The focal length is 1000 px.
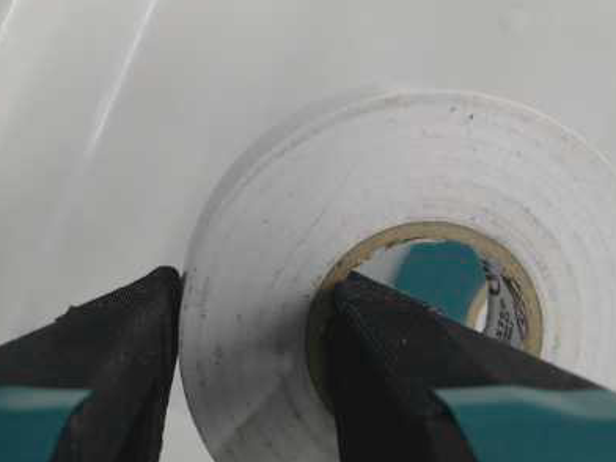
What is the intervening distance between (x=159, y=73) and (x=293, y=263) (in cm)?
13.5

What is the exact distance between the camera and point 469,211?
0.422 ft

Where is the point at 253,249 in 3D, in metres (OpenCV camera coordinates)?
(-0.007, 0.002, 0.125)

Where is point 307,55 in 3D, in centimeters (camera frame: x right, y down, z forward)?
(0.0, -4.4, 25.3)

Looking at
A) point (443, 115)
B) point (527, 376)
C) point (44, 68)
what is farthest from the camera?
point (44, 68)

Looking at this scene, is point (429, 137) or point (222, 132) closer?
point (429, 137)

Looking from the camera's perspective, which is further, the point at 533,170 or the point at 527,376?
the point at 533,170

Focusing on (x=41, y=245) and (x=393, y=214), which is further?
(x=41, y=245)

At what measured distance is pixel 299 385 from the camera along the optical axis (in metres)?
0.130

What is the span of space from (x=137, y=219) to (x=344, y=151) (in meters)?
0.125

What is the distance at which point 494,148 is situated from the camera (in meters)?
0.127

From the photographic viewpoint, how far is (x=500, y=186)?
12.8 centimetres

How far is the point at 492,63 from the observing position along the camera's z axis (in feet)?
0.839

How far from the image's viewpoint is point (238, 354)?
12.8cm

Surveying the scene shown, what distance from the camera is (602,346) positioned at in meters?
0.129

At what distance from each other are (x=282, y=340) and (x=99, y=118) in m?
0.133

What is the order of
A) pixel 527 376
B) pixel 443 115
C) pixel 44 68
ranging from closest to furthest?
pixel 527 376
pixel 443 115
pixel 44 68

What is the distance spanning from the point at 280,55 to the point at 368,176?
0.133 meters

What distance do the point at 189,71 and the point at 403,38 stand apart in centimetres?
5.4

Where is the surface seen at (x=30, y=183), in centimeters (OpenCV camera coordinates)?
(-6.6, -1.2, 23.5)

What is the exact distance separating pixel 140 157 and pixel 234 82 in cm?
3.0

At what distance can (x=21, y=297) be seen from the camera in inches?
9.21

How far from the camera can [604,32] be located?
0.259 meters
